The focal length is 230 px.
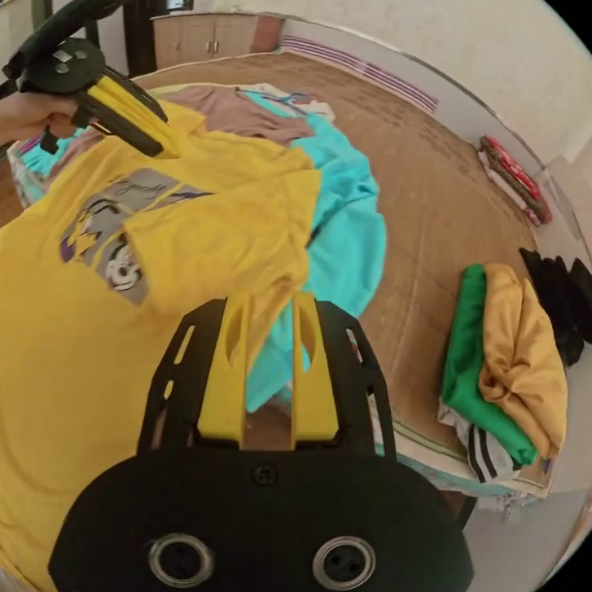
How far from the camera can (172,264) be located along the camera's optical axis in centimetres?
20.4

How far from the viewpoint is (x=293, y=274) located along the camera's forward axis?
24.5cm

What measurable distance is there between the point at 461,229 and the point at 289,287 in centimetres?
54.9

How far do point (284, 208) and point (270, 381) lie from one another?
195mm

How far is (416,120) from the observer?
93.7cm

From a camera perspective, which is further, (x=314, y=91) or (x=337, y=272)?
(x=314, y=91)

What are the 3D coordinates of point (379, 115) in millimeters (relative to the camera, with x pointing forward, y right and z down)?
(753, 374, -741)

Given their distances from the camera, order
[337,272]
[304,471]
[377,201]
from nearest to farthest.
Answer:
[304,471] < [337,272] < [377,201]

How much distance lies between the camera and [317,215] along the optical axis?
31.2 cm

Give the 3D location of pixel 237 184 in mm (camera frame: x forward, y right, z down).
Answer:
(273, -74, -148)

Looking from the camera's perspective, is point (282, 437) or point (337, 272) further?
point (337, 272)

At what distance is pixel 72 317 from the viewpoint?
0.161 meters

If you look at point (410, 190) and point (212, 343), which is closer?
point (212, 343)

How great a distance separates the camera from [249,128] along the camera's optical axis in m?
0.374

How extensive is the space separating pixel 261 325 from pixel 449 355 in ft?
0.932

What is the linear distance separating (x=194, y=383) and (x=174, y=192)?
0.900 ft

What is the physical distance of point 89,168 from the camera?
0.666ft

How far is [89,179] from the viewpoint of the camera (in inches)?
7.97

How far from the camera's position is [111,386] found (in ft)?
0.502

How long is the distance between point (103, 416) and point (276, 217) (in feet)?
0.913

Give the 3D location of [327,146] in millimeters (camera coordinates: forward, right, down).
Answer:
(380, 68, -279)

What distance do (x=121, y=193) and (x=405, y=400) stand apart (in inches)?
18.45

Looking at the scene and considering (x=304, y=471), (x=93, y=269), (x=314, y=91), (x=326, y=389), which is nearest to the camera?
(x=304, y=471)
